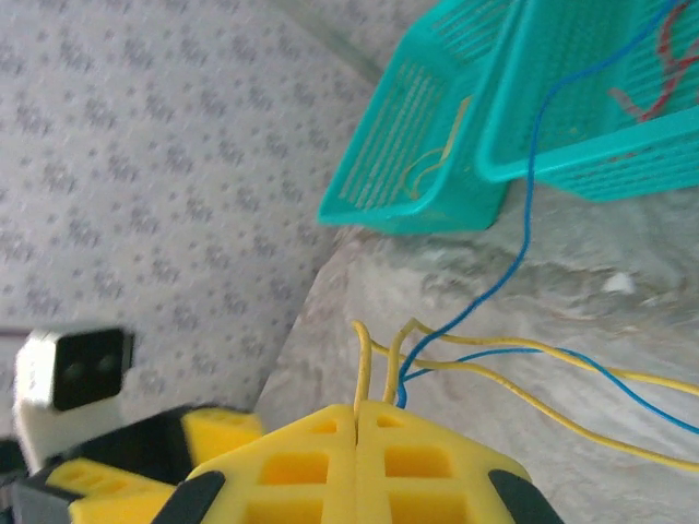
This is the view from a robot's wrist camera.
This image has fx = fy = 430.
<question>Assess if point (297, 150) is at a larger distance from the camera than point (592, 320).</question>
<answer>Yes</answer>
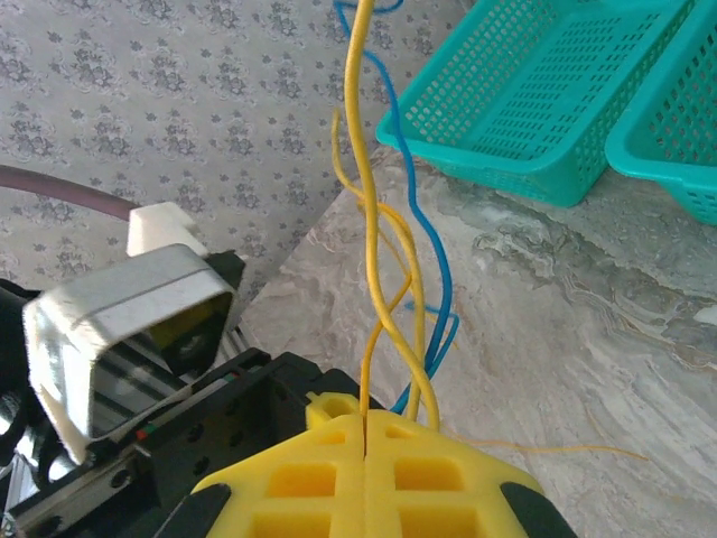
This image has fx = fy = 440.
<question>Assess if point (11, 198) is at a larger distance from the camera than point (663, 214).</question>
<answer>Yes</answer>
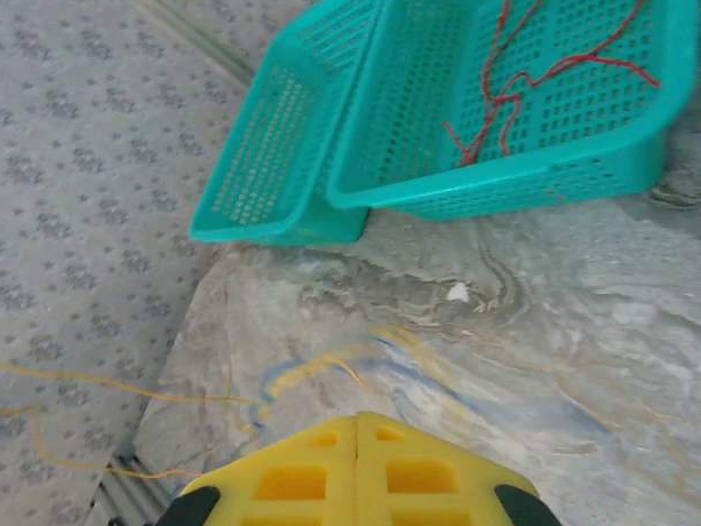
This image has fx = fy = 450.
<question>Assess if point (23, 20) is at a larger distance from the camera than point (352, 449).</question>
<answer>Yes</answer>
